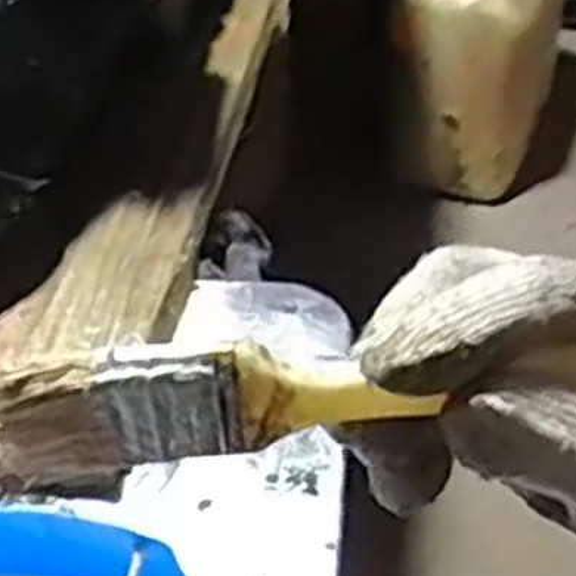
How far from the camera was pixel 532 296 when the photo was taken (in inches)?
10.08

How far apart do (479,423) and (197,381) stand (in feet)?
0.214

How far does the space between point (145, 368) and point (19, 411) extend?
3.3cm

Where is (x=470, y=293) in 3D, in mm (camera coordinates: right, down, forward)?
(42, 1, 257)

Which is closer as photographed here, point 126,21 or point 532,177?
point 126,21

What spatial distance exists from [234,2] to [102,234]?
0.937ft

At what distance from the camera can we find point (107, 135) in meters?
0.669

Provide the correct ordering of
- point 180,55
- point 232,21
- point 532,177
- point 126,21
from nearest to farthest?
1. point 126,21
2. point 180,55
3. point 232,21
4. point 532,177

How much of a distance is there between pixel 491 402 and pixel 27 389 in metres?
0.107

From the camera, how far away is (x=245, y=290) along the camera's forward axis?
0.652 m

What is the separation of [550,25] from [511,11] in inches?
4.19

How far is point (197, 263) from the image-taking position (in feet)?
2.166

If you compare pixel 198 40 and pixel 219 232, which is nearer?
pixel 219 232

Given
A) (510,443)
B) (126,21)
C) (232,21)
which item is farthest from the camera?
(232,21)

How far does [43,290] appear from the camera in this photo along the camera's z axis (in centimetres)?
62.7

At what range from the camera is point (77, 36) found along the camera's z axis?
646 millimetres

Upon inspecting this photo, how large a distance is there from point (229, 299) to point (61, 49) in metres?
0.175

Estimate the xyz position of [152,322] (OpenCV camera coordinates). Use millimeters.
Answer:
(-74, 19, 605)

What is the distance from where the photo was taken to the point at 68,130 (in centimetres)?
65.0

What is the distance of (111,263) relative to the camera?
25.18 inches

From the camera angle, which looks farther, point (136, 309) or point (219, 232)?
point (219, 232)

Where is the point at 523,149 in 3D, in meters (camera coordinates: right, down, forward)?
(0.378, -0.221, 1.820)

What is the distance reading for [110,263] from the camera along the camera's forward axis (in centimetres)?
63.8
